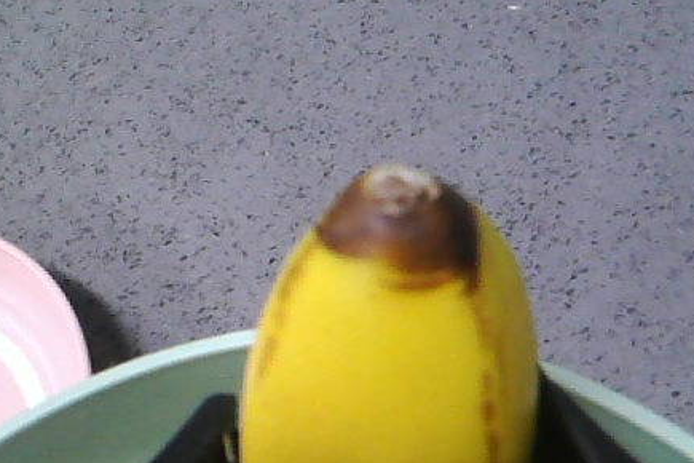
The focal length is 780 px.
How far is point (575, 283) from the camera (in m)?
0.265
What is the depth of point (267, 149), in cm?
32.1
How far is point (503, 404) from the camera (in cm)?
8.4
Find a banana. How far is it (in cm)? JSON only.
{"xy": [390, 396], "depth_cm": 7.9}
